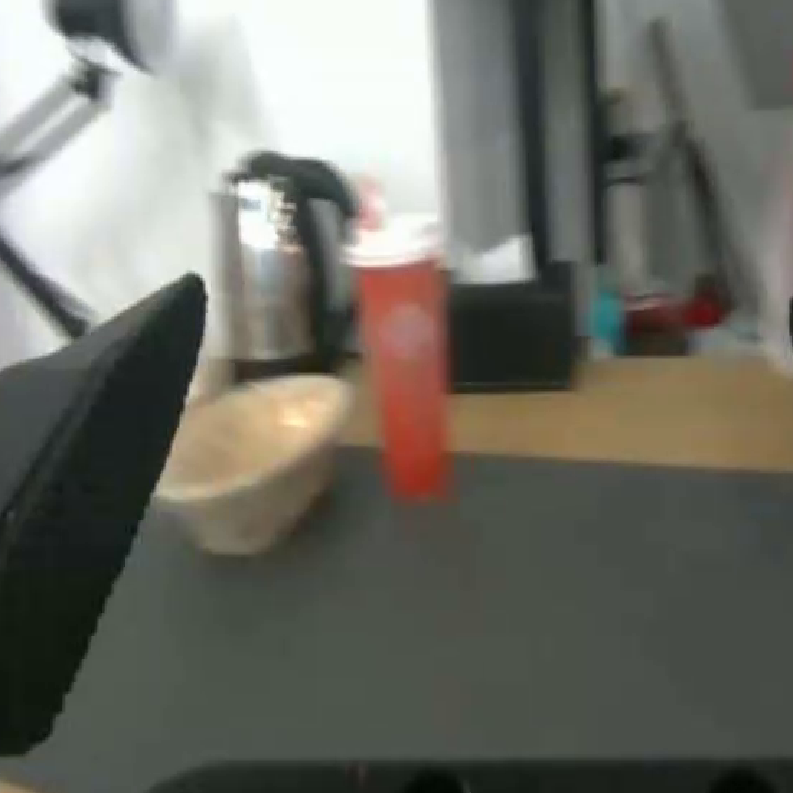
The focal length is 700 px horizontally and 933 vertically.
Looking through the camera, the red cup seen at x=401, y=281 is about 60 cm away.
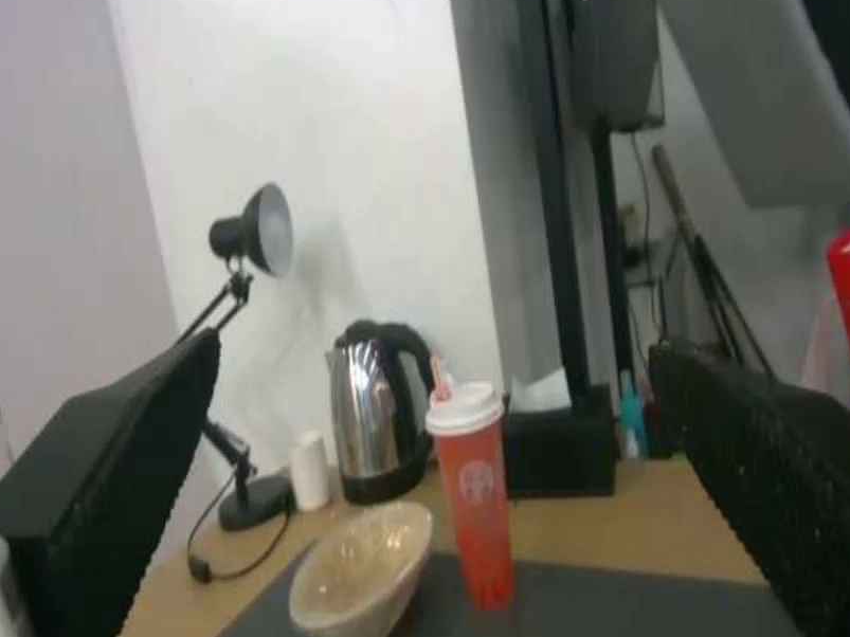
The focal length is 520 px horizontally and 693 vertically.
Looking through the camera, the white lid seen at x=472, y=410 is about 56 cm away.
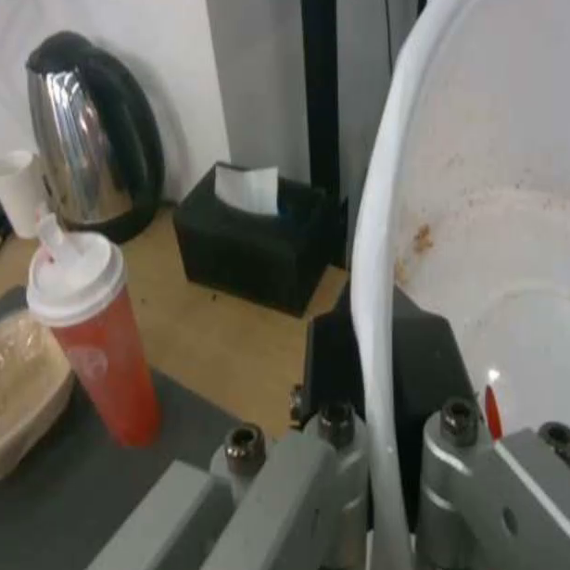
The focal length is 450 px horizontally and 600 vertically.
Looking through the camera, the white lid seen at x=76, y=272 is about 42 cm away.
